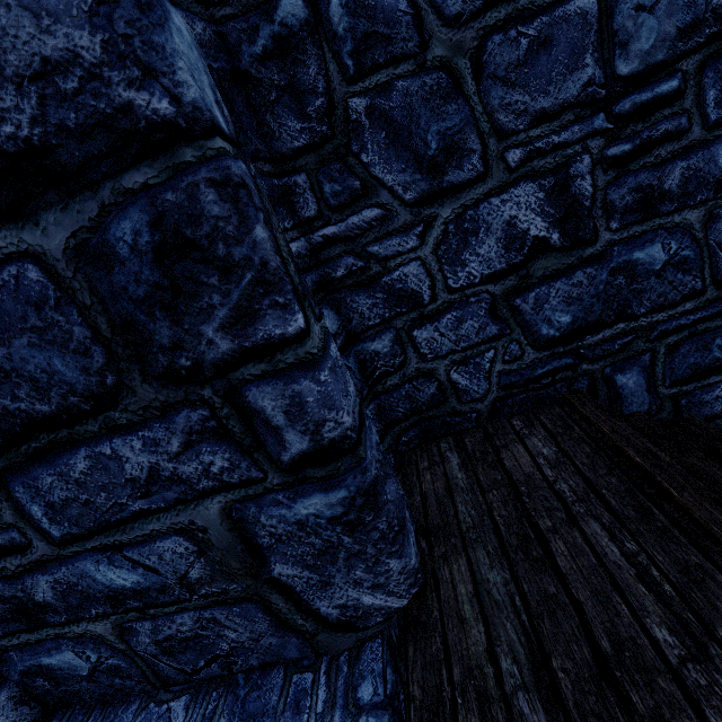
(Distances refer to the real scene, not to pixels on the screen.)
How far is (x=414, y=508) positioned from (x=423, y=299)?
147 cm

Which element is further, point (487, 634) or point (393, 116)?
point (393, 116)

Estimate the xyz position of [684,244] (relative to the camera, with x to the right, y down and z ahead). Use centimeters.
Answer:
(223, -81, 249)

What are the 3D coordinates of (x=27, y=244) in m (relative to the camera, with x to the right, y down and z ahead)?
(-1.04, -0.36, 1.13)

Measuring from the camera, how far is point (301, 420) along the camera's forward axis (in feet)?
4.27

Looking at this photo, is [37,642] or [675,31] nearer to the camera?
[37,642]

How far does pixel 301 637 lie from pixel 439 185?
107 inches

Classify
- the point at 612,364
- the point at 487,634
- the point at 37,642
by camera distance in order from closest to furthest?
1. the point at 487,634
2. the point at 37,642
3. the point at 612,364

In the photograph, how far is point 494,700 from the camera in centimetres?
133

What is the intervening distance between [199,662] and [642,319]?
3.52 meters

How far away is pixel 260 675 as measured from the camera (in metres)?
1.77

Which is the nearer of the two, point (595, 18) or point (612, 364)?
point (595, 18)

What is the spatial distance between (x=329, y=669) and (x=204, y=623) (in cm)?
62

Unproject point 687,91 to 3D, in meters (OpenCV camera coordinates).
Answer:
(2.00, -1.64, 2.21)

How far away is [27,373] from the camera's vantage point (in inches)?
50.5

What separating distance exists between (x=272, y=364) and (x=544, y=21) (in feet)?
8.55

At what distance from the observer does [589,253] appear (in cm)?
255

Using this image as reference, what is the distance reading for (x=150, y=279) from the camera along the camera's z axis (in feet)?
3.75

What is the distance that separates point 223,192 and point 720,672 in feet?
7.24

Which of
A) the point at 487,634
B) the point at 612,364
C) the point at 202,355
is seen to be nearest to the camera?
the point at 202,355

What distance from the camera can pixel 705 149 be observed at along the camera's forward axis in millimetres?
2303

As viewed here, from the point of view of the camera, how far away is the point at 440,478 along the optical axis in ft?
8.14

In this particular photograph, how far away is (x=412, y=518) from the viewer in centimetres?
192
